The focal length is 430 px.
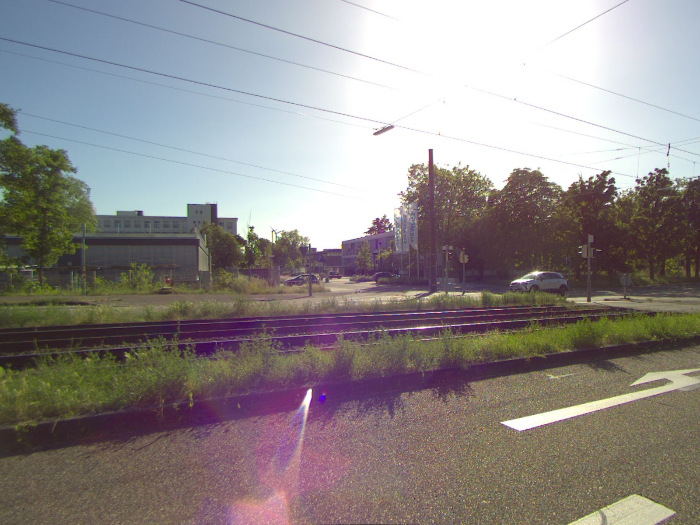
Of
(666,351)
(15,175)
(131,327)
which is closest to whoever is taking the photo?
(666,351)

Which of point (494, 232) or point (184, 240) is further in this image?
point (494, 232)

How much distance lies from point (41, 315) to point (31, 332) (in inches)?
53.4

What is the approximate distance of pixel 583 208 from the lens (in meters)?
43.2

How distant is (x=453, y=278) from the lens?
179ft

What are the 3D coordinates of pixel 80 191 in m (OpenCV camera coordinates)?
(-49.69, -12.49, 81.79)

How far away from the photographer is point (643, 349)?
777cm

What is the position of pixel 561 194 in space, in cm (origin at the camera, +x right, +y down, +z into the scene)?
(2347, -725, 4695)

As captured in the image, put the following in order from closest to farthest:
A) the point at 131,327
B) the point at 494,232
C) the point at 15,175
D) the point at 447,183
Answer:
1. the point at 131,327
2. the point at 15,175
3. the point at 494,232
4. the point at 447,183

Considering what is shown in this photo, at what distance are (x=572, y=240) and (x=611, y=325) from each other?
41108mm

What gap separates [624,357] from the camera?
7.08 m

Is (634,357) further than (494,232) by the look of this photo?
No

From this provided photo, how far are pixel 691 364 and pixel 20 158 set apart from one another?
26328mm

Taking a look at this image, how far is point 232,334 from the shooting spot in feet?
29.4

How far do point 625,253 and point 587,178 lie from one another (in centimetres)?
1780

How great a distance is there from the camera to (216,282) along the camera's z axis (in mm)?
27262

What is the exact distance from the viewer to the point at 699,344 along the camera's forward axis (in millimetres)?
8256

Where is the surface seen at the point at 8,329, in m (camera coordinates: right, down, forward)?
(-6.94, 1.32, 9.07)

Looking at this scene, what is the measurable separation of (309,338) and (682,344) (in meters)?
7.51

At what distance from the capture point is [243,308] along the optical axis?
12859 mm

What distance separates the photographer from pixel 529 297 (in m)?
18.6

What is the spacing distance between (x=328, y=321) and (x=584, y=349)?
6.85 meters

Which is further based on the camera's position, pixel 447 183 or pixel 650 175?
pixel 447 183
